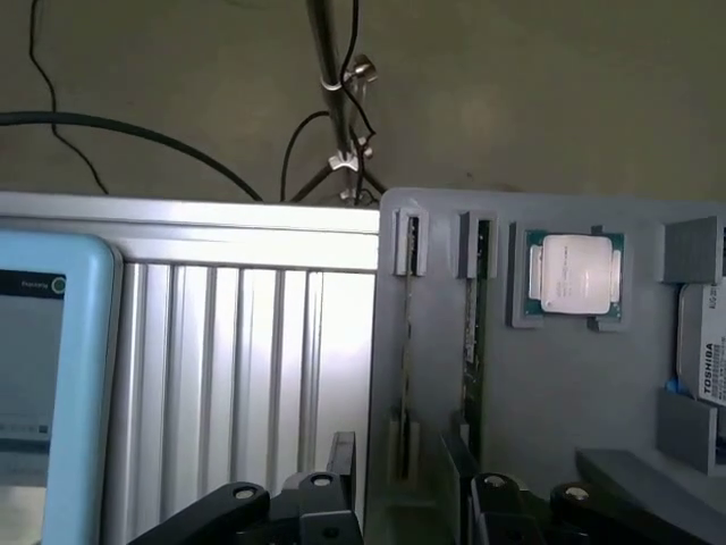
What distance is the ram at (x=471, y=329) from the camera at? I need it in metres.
Around 0.239 m.
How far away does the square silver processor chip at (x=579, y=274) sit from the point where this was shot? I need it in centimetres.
23.8 cm from the camera.
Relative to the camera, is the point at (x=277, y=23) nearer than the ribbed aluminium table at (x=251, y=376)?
Nope
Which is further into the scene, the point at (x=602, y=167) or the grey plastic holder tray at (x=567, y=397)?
The point at (x=602, y=167) sits farther back.
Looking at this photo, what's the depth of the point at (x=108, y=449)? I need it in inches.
It's roughly 10.0 in from the lens.
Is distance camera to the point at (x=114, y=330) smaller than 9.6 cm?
Nope
